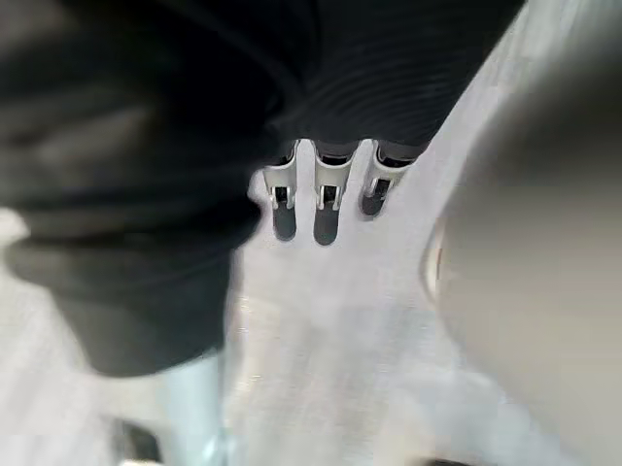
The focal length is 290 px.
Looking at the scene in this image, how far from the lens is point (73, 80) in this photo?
3.6cm

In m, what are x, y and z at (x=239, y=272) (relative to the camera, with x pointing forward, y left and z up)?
(0.662, 0.144, -0.063)

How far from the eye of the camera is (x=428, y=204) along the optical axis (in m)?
0.568

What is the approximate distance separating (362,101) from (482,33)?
0.077 feet

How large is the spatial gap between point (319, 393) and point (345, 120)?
1.845ft

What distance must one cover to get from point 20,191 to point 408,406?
57.2cm

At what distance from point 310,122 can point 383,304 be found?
0.519m

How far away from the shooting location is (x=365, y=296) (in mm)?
561

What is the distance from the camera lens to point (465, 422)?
46.0 cm

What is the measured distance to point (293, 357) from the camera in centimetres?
57.4

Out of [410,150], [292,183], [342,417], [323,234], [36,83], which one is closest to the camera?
[36,83]

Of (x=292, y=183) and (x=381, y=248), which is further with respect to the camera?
(x=381, y=248)

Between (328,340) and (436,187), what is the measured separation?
0.363m

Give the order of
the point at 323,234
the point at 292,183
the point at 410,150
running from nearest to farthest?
the point at 410,150 → the point at 292,183 → the point at 323,234

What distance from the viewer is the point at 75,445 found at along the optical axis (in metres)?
0.651

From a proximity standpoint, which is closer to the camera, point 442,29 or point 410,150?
point 442,29

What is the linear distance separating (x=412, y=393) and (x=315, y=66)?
555mm

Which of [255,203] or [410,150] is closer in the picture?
[255,203]

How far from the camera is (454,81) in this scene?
6.3 cm

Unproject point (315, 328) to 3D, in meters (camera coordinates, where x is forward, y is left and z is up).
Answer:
(0.575, -0.024, -0.166)

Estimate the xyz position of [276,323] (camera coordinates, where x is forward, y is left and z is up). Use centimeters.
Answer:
(60.3, 5.5, -16.4)

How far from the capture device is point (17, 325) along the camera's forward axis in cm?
80.3

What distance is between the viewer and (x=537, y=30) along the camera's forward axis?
0.594 meters
